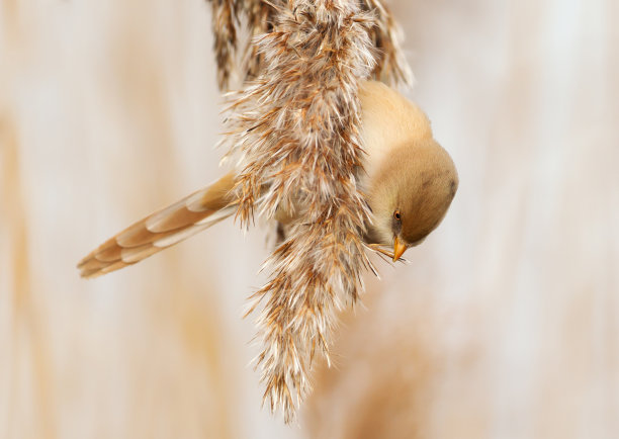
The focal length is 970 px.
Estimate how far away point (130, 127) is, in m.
0.438
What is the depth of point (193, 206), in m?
0.341
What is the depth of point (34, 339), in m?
0.438
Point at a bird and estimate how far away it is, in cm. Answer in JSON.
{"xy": [383, 181], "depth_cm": 31.6}
